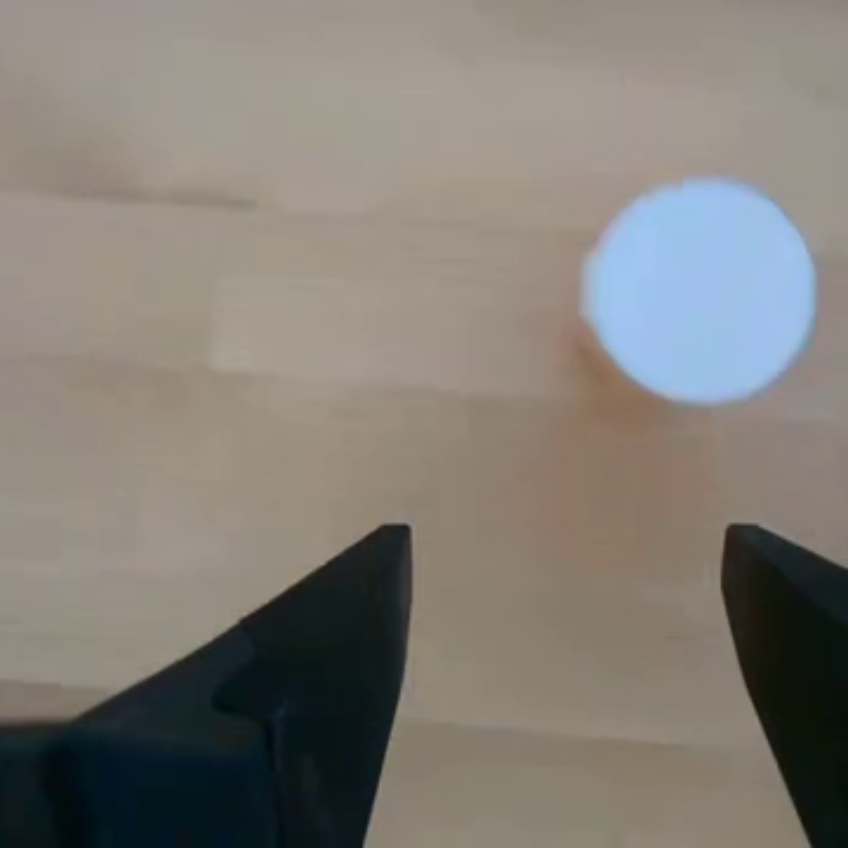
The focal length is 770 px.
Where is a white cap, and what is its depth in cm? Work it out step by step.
Position in the image: (698, 279)
Endpoints: (623, 212), (781, 370)
Span in pixels = √((781 − 623)² + (370 − 212)²) = 223 px
Physical span ≈ 4.4 cm
Distance = focal length × physical span / span in pixels = 770 × 4.4 / 223 = 15.2 cm
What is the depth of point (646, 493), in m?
0.217
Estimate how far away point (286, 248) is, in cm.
21.8
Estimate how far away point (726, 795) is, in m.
0.216
